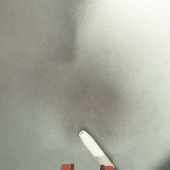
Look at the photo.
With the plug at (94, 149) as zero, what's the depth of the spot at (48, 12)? -0.030 m.
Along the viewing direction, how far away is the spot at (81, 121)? 0.142 m.
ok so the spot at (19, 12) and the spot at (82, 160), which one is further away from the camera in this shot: The spot at (82, 160).
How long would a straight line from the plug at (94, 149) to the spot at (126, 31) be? 0.082 m.
